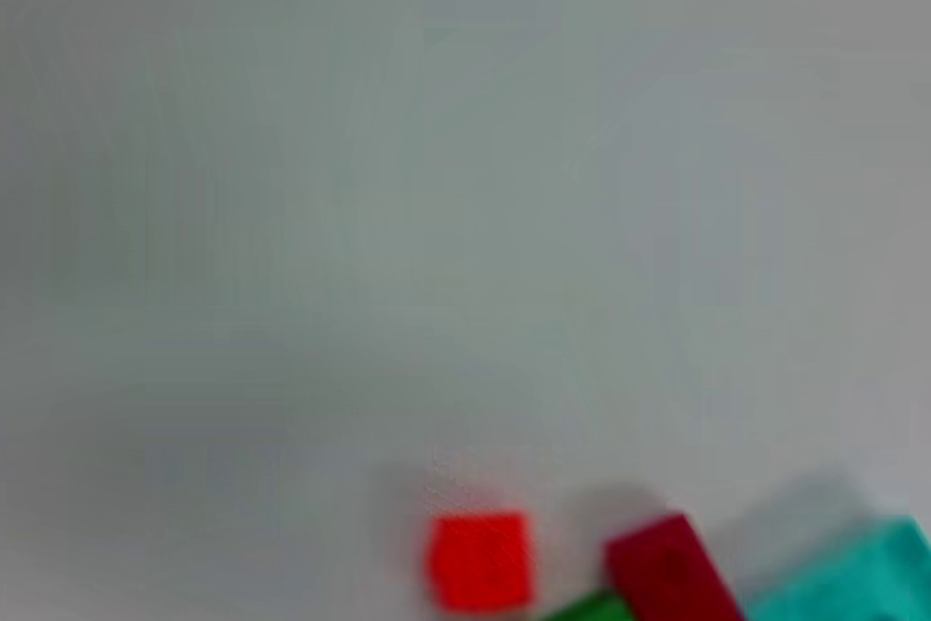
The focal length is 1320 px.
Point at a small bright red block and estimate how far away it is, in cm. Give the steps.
Pixel: (480, 563)
Opposite edges: (426, 562), (532, 562)
Apparent size = 532 - 426 = 106 px
Real size ≈ 1.8 cm
Distance = focal length · real size / apparent size = 1320 · 1.8 / 106 = 22.4 cm
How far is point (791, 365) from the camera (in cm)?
23.0
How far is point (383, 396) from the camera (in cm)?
23.7
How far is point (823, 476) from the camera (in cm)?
22.8
